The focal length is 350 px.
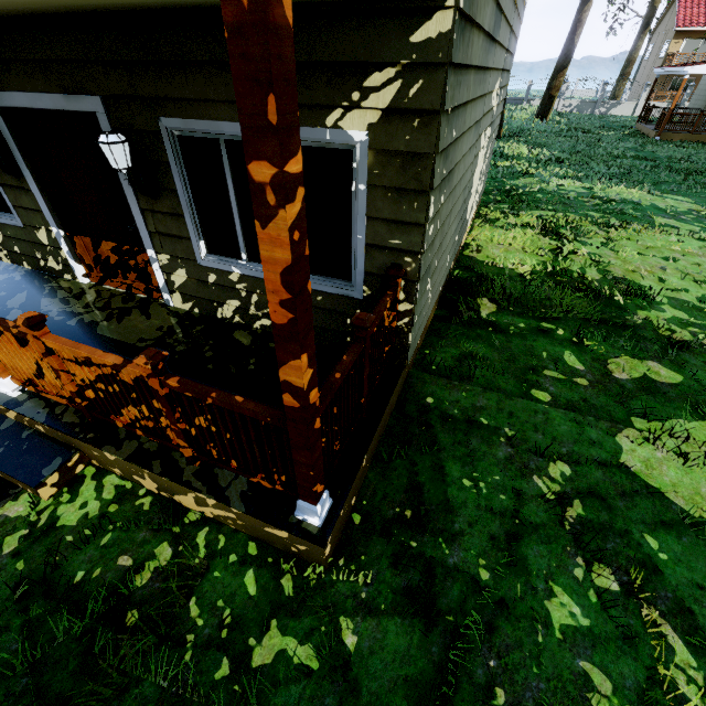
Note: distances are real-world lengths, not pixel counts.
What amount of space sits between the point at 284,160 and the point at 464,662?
288 centimetres

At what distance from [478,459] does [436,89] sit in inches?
116

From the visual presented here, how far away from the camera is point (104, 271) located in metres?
4.91

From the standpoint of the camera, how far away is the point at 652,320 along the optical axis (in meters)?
5.23

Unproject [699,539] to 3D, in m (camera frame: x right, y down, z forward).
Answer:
(2.70, 1.46, 2.75)

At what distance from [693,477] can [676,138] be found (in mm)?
25291

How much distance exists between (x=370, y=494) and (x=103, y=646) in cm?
201

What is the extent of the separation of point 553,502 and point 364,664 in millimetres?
1921

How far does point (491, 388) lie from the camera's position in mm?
4062

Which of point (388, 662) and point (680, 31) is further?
point (680, 31)

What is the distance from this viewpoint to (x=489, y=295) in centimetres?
569

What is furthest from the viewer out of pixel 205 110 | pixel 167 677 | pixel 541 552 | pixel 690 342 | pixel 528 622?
pixel 690 342

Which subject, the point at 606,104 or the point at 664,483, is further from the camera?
the point at 606,104

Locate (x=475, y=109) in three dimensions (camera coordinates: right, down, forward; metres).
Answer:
(1.37, -2.71, 3.93)

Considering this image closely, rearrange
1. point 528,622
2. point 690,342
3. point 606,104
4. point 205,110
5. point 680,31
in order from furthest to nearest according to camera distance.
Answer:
point 680,31, point 606,104, point 690,342, point 205,110, point 528,622

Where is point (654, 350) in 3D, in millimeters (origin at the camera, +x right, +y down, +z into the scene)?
(3990, -36, 4668)

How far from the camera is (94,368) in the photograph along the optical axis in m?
2.54

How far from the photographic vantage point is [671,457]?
10.9 ft

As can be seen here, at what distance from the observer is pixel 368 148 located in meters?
2.66

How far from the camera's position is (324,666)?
7.13 ft

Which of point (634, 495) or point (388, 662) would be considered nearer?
point (388, 662)

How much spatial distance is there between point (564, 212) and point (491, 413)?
810cm

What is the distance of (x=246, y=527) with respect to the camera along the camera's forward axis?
8.77ft
